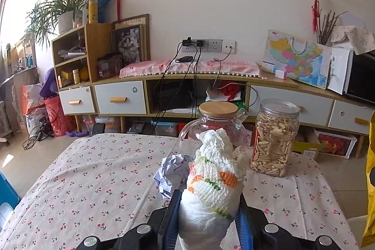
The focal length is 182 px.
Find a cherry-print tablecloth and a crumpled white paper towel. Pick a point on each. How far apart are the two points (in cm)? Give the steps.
Cherry-print tablecloth: at (79, 191), depth ≈ 32.4 cm
Crumpled white paper towel: at (211, 191), depth ≈ 9.6 cm
Gap in the image plane ≈ 29.8 cm
Depth gap = 32.4 − 9.6 = 22.8 cm
Total distance = √(gap in the image plane² + depth gap²) = √(29.8² + 22.8²) = 37.5 cm
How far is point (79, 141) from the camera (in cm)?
51.3
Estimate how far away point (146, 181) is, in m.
0.364
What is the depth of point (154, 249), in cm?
6.7
